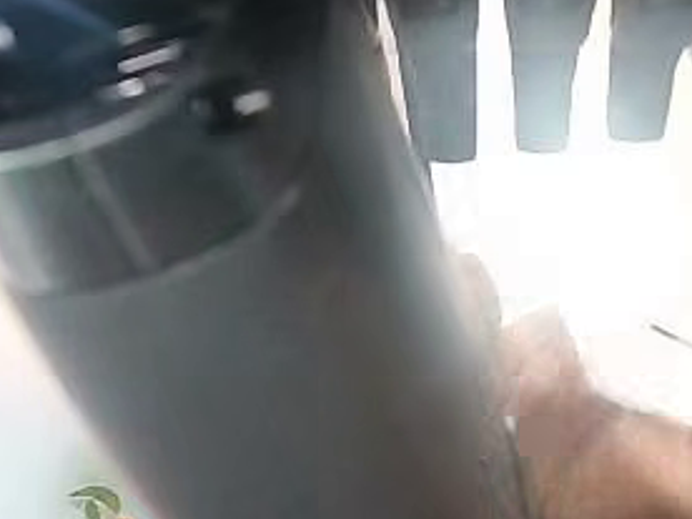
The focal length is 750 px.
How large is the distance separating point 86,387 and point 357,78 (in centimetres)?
3.9

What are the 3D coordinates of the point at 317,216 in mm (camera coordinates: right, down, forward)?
(-3, -4, 72)

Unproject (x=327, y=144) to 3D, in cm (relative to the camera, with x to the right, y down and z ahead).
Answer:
(-0.2, -1.1, 6.9)

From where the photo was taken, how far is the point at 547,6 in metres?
0.095

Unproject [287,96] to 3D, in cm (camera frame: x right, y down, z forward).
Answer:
(-0.5, -1.4, 6.5)

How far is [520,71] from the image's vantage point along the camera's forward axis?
0.360 ft

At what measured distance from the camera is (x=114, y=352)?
7.3cm

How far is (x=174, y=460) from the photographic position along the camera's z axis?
0.082 meters

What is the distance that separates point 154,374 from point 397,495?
0.114 feet

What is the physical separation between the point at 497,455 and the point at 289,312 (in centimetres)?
5.5

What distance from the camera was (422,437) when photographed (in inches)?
3.58

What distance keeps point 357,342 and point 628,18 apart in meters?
0.059

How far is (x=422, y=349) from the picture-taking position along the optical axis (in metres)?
0.087

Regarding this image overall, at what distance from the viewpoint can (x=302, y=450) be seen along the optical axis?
0.084 meters

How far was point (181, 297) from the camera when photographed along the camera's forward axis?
0.231ft

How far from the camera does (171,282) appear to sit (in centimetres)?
6.9

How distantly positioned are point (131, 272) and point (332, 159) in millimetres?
19
